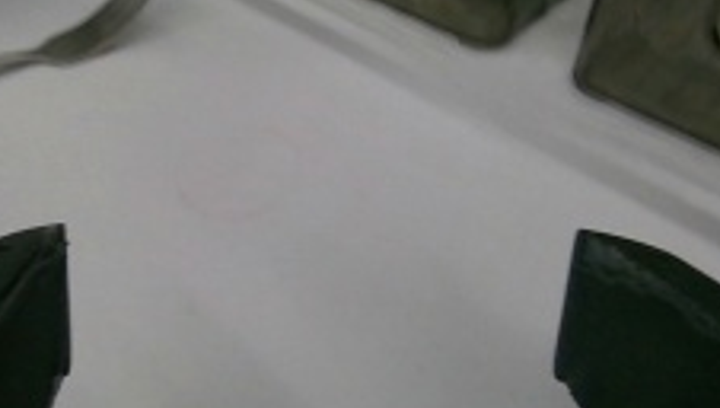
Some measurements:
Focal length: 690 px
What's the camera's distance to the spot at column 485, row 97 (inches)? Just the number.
9.2
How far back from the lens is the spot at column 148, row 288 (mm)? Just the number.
182
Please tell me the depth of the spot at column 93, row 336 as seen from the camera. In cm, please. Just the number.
17.2
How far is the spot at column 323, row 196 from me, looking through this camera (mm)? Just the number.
205
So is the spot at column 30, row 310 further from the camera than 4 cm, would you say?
yes
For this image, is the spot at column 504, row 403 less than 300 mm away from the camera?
yes
